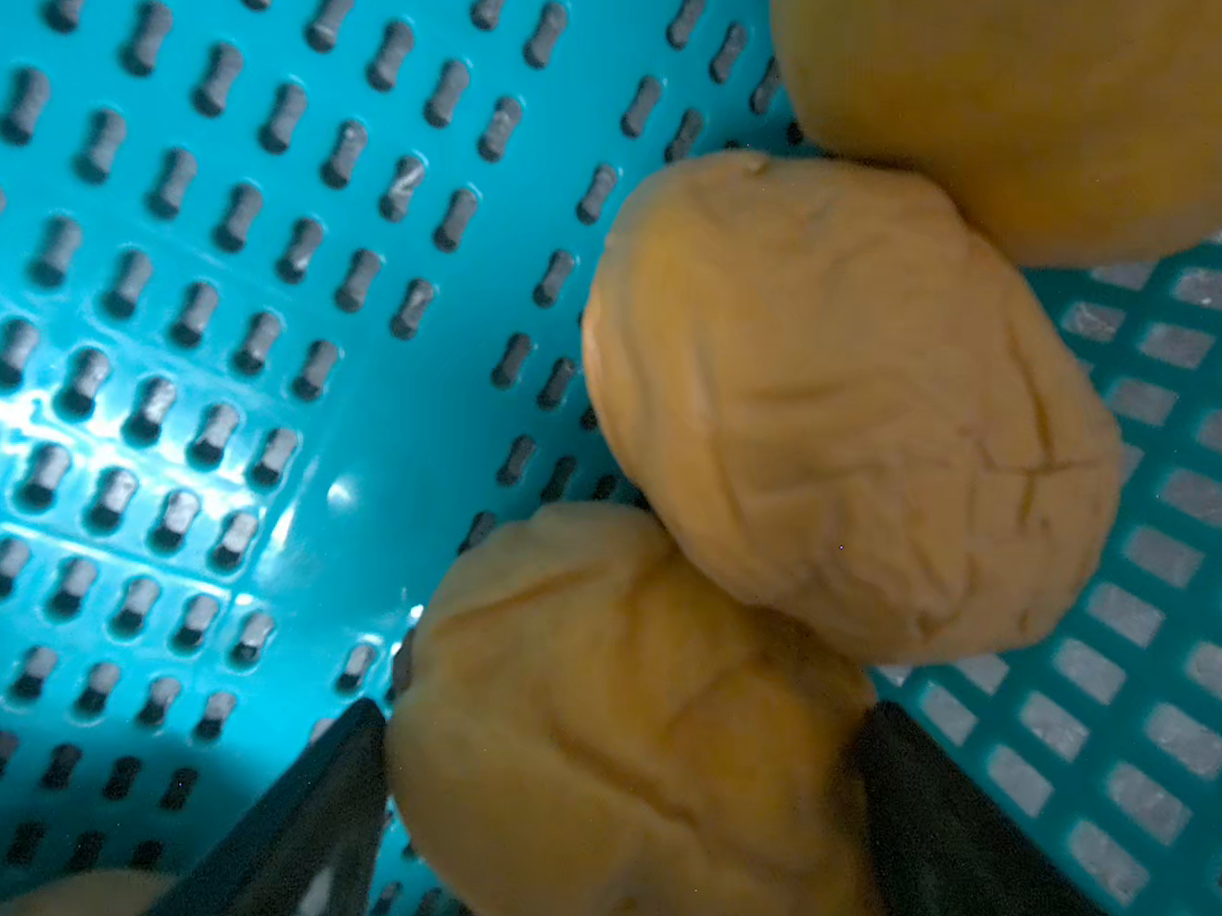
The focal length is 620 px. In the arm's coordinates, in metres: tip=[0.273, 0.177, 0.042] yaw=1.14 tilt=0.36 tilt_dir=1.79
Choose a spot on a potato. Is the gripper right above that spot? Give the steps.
Potato: pixel (622, 786)
Where the gripper would land: (638, 727)
Offset right in the image ≈ -0.007 m
Offset up in the image ≈ 0.007 m (as if seen from straight overhead; perspective puts the point's pixel below the landing spot)
Image right, in the arm's axes = (cos(yaw), sin(yaw)) = (cos(1.14), sin(1.14)) = (0.418, 0.909)
Image up, in the arm's axes = (-sin(yaw), cos(yaw)) = (-0.909, 0.418)
Move = offset right × image right + offset up × image up = -0.007 × (0.418, 0.909) + 0.007 × (-0.909, 0.418) = (-0.009, -0.003) m
New position = tip + move = (0.273, 0.177) + (-0.009, -0.003) = (0.264, 0.174) m
Distance to move = √((-0.009)² + (-0.003)²) = 0.009 m
Lined up (within 0.02 m)? 0.009 < 0.02, so yes
